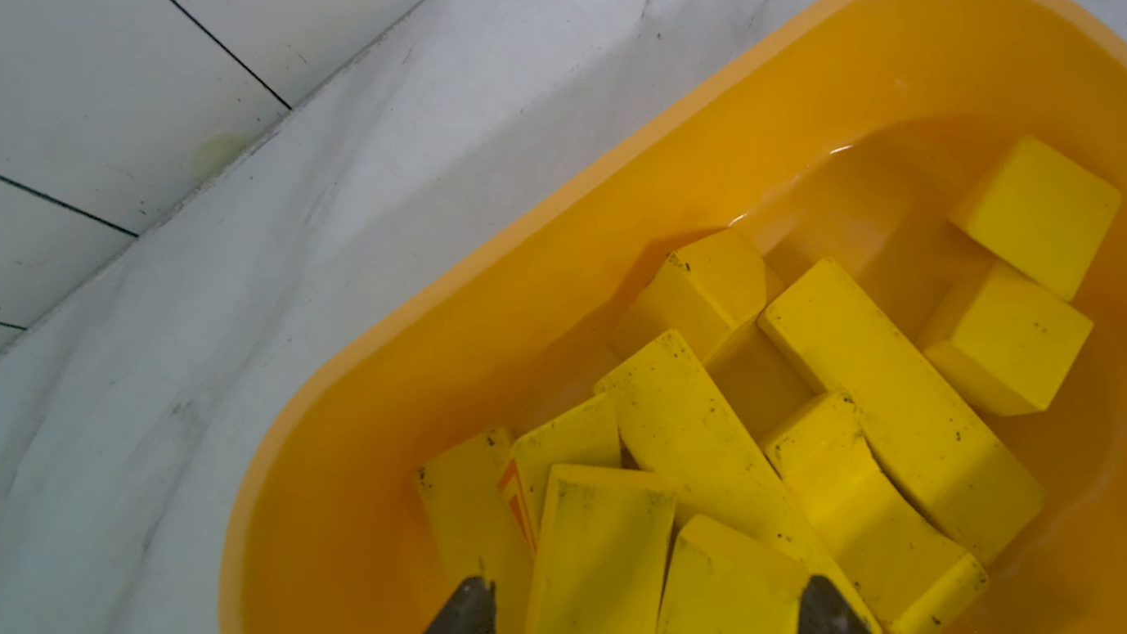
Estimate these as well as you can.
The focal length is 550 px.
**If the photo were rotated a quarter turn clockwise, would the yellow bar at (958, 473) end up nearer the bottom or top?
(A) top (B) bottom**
(B) bottom

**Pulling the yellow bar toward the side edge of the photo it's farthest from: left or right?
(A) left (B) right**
(A) left

